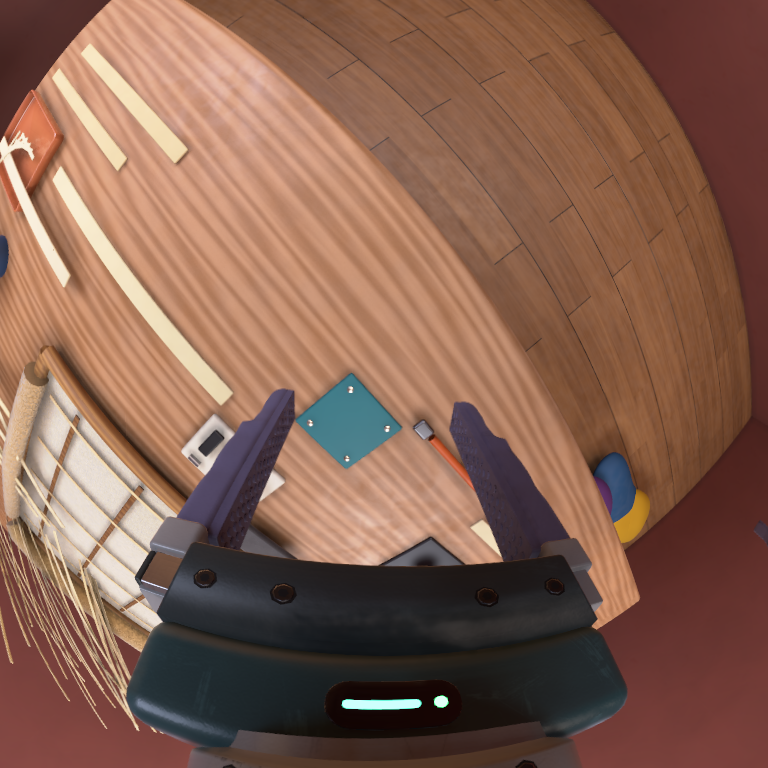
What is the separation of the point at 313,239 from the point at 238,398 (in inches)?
8.76

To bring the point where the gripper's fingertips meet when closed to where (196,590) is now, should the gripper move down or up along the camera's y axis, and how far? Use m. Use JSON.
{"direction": "down", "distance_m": 0.023}

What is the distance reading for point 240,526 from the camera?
0.281 ft

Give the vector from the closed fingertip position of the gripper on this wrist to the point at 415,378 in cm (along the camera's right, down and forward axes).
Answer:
(4.4, -2.0, 23.8)

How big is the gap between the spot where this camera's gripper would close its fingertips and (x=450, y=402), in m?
0.267

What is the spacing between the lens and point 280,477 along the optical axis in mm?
440

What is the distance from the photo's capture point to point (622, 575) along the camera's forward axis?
0.622m

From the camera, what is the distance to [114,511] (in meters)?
0.455

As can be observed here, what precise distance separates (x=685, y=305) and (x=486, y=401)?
1543mm

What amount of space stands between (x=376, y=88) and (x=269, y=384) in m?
1.091

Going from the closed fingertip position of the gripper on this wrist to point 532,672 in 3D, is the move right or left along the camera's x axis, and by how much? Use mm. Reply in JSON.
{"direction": "right", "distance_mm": 28}

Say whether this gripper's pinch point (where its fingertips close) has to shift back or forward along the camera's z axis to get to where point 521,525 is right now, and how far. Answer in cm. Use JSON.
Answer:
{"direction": "back", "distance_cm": 8.4}

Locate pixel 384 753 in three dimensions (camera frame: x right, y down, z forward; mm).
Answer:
(0, 39, 19)

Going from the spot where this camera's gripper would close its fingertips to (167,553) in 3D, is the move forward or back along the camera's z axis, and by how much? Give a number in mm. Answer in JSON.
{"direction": "back", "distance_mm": 110}

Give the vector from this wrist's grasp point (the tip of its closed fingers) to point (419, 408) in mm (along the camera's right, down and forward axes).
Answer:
(50, 18, 252)

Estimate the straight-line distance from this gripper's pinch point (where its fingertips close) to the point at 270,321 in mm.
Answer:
259

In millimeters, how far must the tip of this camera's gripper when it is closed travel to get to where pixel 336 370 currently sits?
238

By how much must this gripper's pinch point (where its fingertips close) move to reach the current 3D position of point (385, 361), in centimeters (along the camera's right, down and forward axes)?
(0.7, -4.1, 22.9)

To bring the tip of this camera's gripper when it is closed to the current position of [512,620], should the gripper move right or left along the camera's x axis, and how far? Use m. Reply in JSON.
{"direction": "right", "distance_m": 0.028}

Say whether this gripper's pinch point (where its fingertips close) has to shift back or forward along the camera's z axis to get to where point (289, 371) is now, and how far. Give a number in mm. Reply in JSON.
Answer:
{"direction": "forward", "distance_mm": 228}
